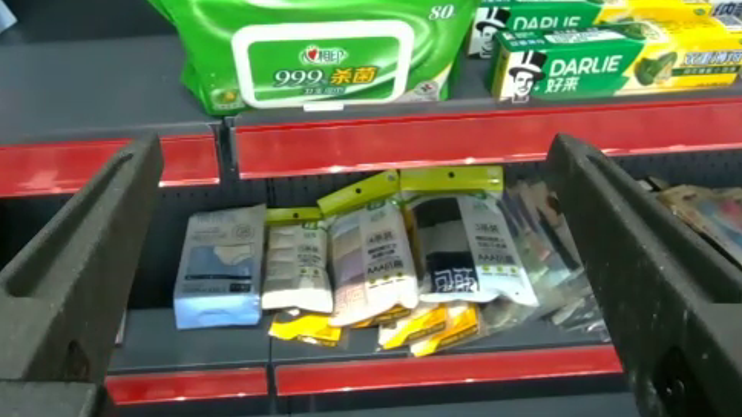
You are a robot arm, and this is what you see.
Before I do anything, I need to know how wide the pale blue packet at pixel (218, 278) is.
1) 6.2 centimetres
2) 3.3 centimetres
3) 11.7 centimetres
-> 3
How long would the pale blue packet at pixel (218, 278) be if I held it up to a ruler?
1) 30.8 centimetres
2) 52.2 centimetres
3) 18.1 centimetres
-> 3
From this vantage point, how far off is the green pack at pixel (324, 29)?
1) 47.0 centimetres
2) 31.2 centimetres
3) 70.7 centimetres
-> 2
